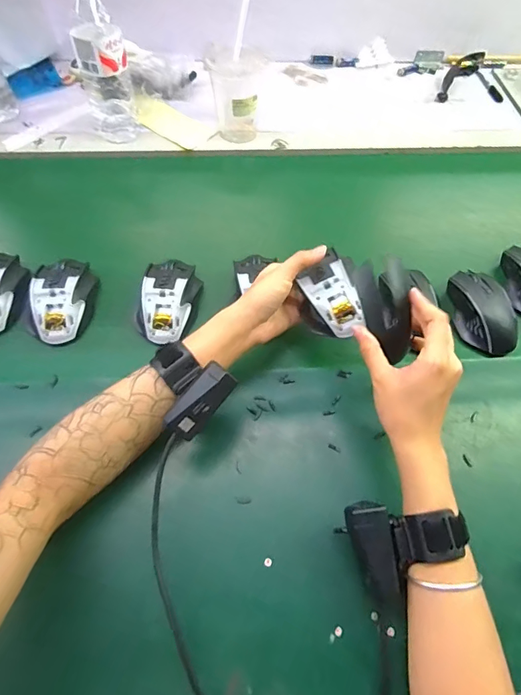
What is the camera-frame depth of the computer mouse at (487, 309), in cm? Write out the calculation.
Edges: (467, 271), (497, 357)
True span across the view ≈ 11.5 cm
Span in the image = √((497 − 467)² + (357 − 271)²) = 91 px
Focal length ≈ 430 px
Distance = focal length × true span / span in the image = 430 × 11.5 / 91 = 54.3 cm
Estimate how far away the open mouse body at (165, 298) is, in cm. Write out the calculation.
Edges: (169, 260), (169, 343)
True span across the view ≈ 10.2 cm
Span in the image = 343 − 260 = 83 px
Distance = focal length × true span / span in the image = 430 × 10.2 / 83 = 52.8 cm
